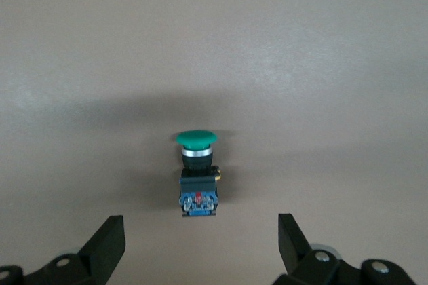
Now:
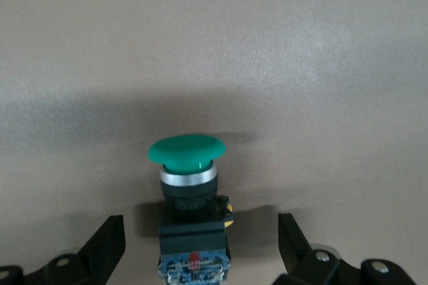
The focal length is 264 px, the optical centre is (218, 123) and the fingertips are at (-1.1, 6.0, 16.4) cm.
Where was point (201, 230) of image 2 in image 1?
[202, 180]
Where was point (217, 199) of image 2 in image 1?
[212, 166]
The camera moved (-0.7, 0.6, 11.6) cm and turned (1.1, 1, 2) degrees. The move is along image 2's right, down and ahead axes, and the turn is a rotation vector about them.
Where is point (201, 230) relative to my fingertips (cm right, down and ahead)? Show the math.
Match in image 1: (202, 180)
Lens distortion: small
Corrected for the turn = (202, 180) rotated by (-1.1, -1, -2) degrees = (199, 186)
Disparity in y = 186 - 230 = -44 px
Pixels from centre = 186 - 123 = 63 px
Depth = (focal length × move down - pixels from centre × move ahead) / disparity = (264 × 0.6 - 63 × 11.6) / (-44) = (158.4 - 730.8) / (-44) = -572.4 / (-44) = 13.0 cm
Right of the camera = (x - centre x) × depth / focal length = (201 - 218) × 13.0 / 264 = -0.8 cm
Down from the camera = (y - centre y) × depth / focal length = (230 - 123) × 13.0 / 264 = 5.3 cm
From the fingertips = (right, down, depth) - fingertips = (-0.8, 5.3, 13.0) - (-1.1, 6.0, 16.4) = (0.3, -0.7, -3.4) cm
Between the fingers? maybe
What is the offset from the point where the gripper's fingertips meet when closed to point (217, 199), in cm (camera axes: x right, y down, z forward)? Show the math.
Match in image 1: (212, 166)
Lens distortion: small
Corrected for the turn = (212, 166) rotated by (-1.1, -1, -2) degrees = (209, 172)
Disparity in y = 172 - 199 = -27 px
Pixels from centre = 172 - 123 = 49 px
Depth = (focal length × move down - pixels from centre × move ahead) / disparity = (264 × 0.6 - 49 × 11.6) / (-27) = (158.4 - 568.4) / (-27) = -410 / (-27) = 15.2 cm
Right of the camera = (x - centre x) × depth / focal length = (217 - 218) × 15.2 / 264 = -0.1 cm
Down from the camera = (y - centre y) × depth / focal length = (199 - 123) × 15.2 / 264 = 4.4 cm
From the fingertips = (right, down, depth) - fingertips = (-0.1, 4.4, 15.2) - (-1.1, 6.0, 16.4) = (1.0, -1.6, -1.2) cm
Between the fingers? maybe
